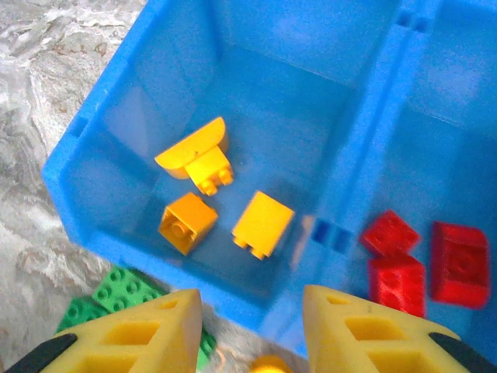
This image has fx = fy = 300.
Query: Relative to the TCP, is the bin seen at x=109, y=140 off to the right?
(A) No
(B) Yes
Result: A
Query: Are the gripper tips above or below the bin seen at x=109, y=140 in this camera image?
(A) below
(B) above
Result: A
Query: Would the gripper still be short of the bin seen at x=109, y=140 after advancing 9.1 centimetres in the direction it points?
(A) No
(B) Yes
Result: B
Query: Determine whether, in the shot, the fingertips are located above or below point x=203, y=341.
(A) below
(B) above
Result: B
